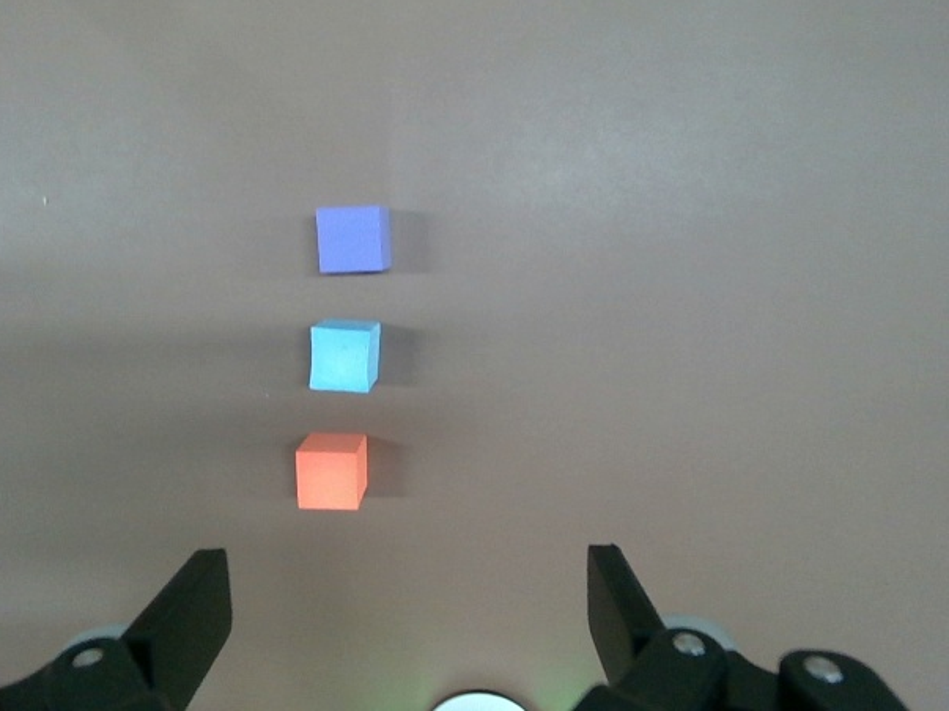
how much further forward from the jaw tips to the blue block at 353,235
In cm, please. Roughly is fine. 43 cm.
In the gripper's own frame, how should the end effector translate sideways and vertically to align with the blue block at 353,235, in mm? Left 76 mm / up 106 mm.
